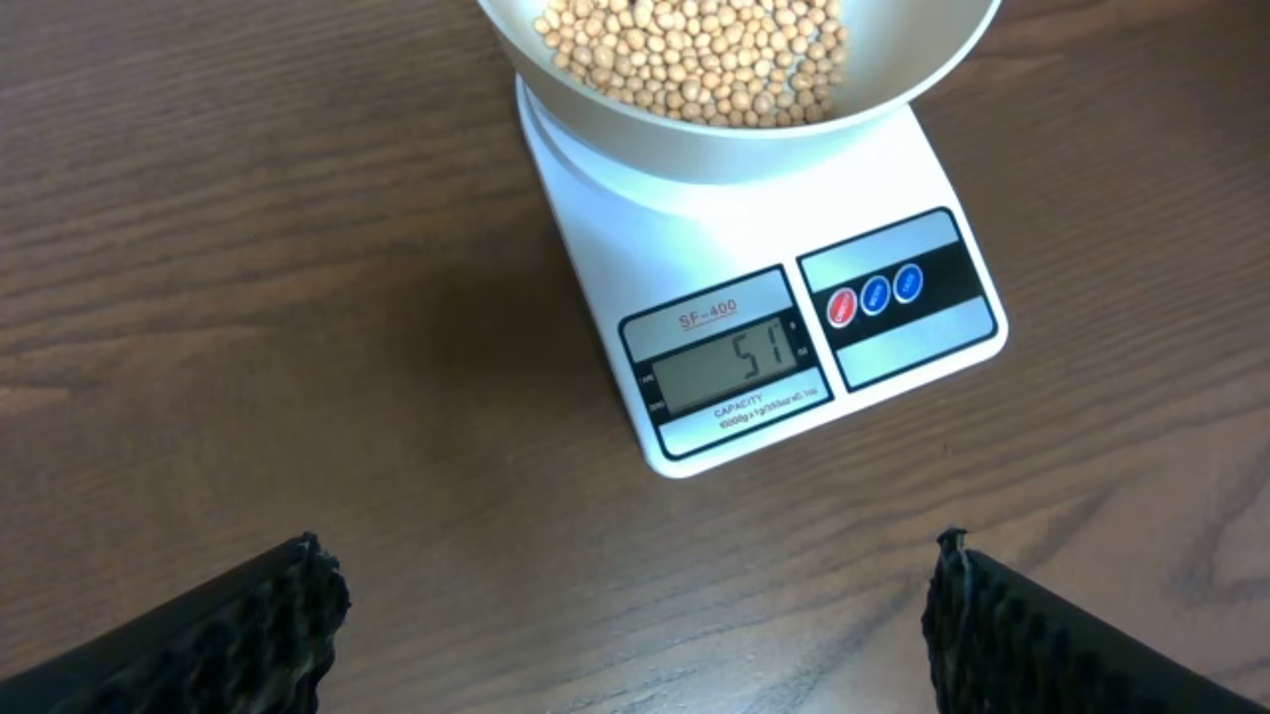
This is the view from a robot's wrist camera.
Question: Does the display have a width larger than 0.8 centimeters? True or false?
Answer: True

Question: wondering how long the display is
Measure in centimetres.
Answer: Roughly 5 centimeters

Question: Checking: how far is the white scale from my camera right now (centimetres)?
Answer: Roughly 24 centimeters

